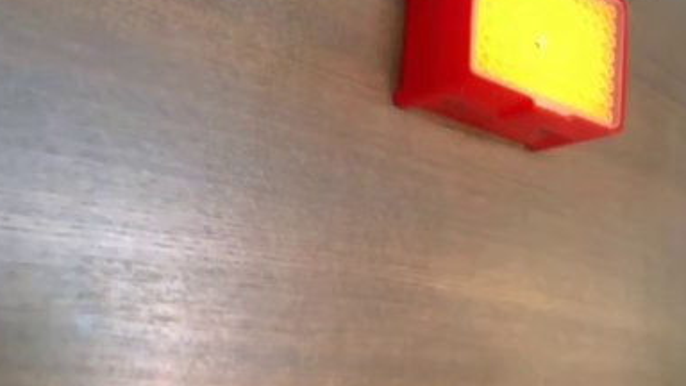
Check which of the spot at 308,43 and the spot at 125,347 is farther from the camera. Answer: spot at 308,43
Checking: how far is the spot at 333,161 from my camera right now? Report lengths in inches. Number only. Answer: 12.2
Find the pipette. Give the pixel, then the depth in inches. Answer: not in the image
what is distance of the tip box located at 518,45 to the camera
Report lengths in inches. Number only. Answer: 12.3
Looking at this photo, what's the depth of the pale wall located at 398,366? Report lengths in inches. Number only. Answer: no pale wall in view
